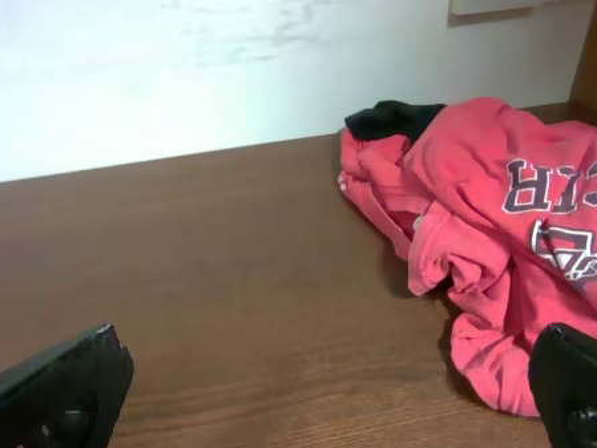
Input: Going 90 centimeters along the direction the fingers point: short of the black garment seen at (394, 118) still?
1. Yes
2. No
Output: 2
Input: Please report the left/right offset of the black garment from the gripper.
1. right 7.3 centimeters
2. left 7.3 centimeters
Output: 1
